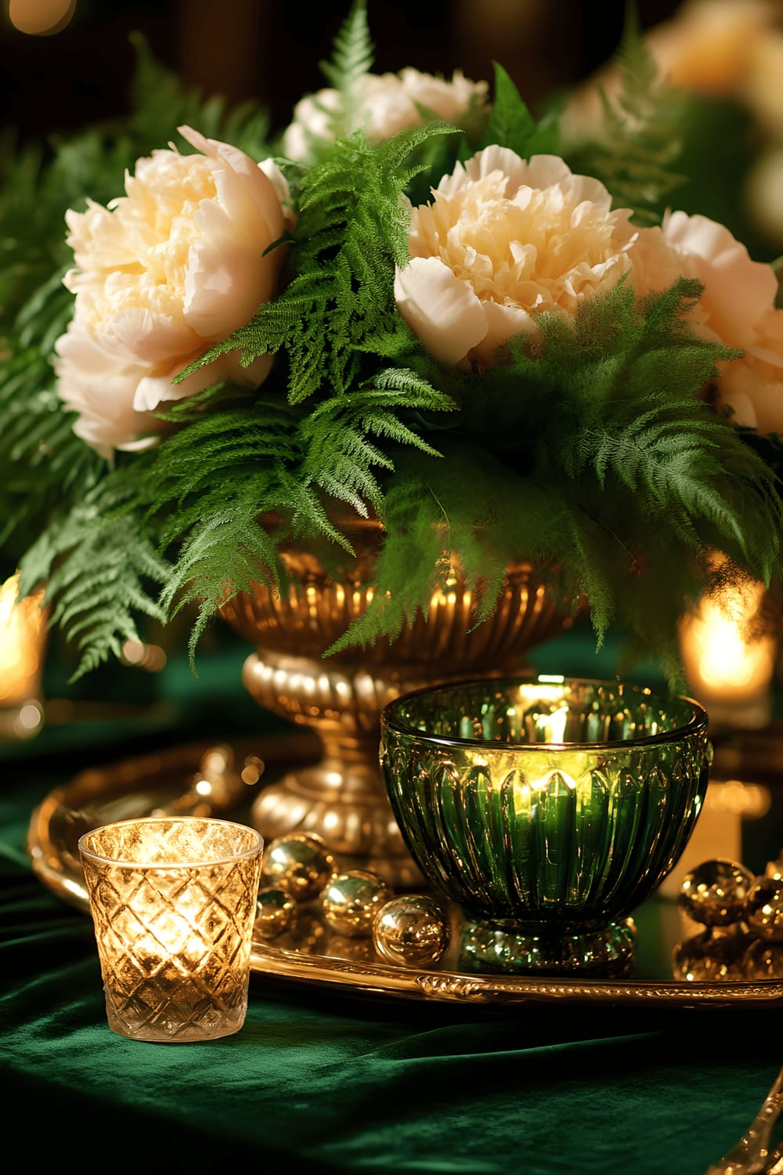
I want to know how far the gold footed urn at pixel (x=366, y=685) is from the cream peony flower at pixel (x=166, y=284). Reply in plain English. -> A string stretched from the gold footed urn at pixel (x=366, y=685) to the cream peony flower at pixel (x=166, y=284) would measure 17.8 cm.
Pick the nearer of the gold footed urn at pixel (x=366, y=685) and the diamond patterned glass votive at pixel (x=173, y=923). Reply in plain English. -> Weighing the gold footed urn at pixel (x=366, y=685) against the diamond patterned glass votive at pixel (x=173, y=923) for camera distance, the nearer is the diamond patterned glass votive.
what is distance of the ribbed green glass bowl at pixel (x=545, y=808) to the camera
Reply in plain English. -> Seen from the camera, the ribbed green glass bowl at pixel (x=545, y=808) lies at a depth of 64.5 cm.
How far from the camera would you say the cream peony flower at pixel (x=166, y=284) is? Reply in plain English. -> The distance between the lens and the cream peony flower at pixel (x=166, y=284) is 69.5 cm.
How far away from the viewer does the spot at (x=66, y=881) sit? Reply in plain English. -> The spot at (x=66, y=881) appears at a camera distance of 74.1 cm.
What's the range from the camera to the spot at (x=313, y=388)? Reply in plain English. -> Along the camera's viewing axis, the spot at (x=313, y=388) is 68.3 cm out.
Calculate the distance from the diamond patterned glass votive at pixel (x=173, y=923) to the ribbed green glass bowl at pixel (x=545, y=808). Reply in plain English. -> Measured point to point, the diamond patterned glass votive at pixel (x=173, y=923) and the ribbed green glass bowl at pixel (x=545, y=808) are 12.4 cm apart.
